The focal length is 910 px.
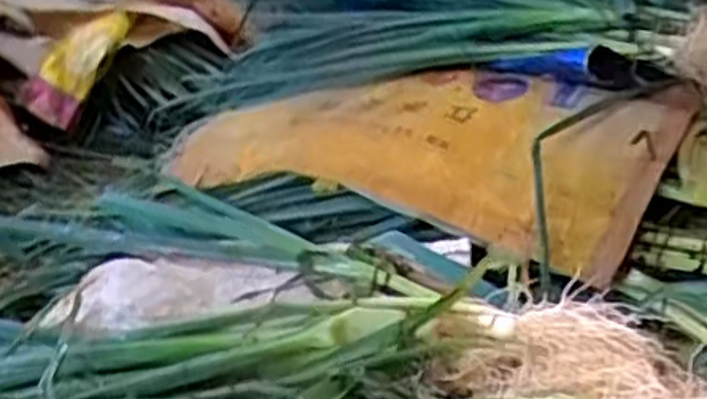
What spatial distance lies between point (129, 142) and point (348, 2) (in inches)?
24.11

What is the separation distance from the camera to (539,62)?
0.969 meters

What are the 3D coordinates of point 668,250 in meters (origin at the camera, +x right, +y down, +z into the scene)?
(0.297, 0.048, 0.843)

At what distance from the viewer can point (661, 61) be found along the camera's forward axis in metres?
0.896

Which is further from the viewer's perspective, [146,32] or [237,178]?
[146,32]

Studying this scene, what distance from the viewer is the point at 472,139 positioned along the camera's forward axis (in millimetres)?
886

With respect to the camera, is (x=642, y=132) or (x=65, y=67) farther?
(x=65, y=67)

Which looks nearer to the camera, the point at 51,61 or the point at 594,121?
the point at 594,121

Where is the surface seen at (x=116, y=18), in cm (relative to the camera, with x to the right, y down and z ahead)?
(-41.8, -32.0, 162.5)

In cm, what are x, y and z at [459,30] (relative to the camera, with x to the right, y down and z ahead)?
(13.0, -20.5, 109.9)

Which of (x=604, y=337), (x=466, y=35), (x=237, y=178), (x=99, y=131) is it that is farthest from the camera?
(x=99, y=131)

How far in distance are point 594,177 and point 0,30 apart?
3.789 ft

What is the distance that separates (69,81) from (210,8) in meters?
0.473

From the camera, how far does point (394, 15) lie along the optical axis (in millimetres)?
1225

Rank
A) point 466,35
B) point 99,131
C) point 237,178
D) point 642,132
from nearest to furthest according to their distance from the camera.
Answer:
point 642,132, point 237,178, point 466,35, point 99,131

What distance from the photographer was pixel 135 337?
0.660 metres

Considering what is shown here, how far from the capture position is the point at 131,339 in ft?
2.163

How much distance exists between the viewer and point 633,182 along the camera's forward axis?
32.69 inches

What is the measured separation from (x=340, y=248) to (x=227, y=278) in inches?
4.12

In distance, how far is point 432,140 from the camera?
0.896m

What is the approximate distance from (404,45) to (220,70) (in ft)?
1.411

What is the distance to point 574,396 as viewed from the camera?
547 millimetres

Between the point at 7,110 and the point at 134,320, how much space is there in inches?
35.75
